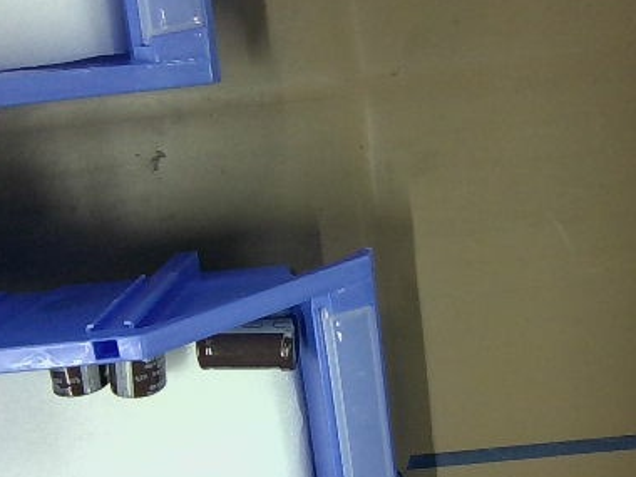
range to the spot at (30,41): 0.389 m
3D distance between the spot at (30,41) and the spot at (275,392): 0.216 m
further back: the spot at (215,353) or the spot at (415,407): the spot at (415,407)
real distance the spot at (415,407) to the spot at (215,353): 0.145 m
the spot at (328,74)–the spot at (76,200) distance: 0.164 m
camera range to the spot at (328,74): 0.433 m
